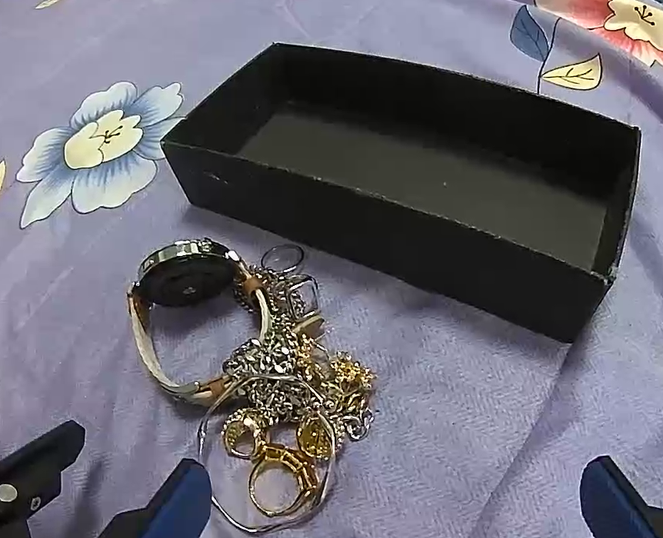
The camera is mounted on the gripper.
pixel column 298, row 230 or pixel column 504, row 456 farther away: pixel column 298, row 230
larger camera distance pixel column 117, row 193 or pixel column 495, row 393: pixel column 117, row 193
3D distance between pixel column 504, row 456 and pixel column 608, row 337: 6.3 cm
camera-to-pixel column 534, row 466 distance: 13.5 cm
